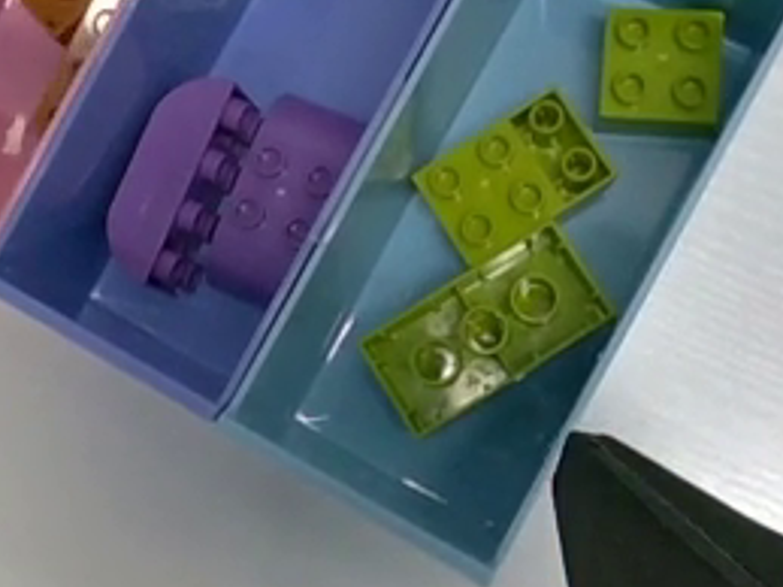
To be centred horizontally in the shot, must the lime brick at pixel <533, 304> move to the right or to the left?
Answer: left
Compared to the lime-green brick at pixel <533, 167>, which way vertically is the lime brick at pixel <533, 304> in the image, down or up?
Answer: down
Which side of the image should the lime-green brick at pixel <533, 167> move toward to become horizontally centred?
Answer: left
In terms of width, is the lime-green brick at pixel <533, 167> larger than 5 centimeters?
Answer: no
